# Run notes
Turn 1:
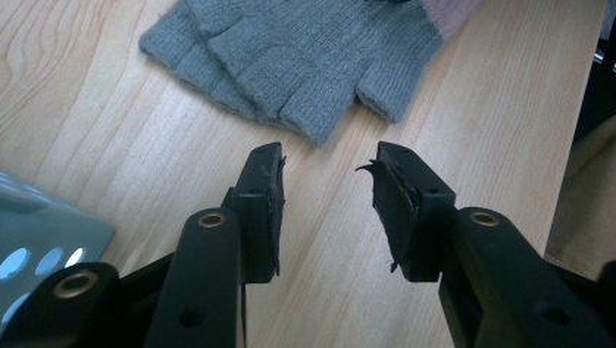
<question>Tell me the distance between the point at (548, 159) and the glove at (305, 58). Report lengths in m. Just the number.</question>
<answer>0.145</answer>
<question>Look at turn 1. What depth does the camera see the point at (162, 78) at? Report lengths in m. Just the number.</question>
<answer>0.161</answer>
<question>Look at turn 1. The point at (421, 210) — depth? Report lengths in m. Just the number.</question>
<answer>0.076</answer>
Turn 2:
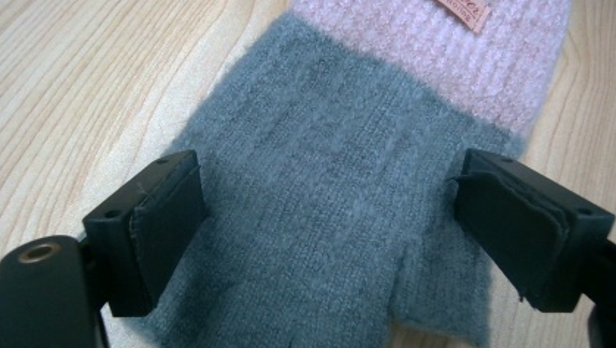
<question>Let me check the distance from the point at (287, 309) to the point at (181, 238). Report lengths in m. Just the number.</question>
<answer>0.035</answer>
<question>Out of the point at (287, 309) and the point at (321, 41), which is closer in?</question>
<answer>point at (287, 309)</answer>
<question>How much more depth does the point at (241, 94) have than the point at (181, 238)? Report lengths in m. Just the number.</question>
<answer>0.032</answer>
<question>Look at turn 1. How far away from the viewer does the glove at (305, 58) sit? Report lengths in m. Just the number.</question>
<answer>0.159</answer>
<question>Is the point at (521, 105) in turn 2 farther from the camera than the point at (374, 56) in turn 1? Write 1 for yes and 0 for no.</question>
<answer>0</answer>
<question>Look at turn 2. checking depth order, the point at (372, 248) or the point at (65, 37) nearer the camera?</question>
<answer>point at (372, 248)</answer>
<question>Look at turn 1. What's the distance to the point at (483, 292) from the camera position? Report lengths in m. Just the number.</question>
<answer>0.059</answer>
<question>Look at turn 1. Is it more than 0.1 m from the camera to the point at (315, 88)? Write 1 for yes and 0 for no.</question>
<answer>1</answer>
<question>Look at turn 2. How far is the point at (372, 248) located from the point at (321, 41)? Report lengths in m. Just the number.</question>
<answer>0.076</answer>
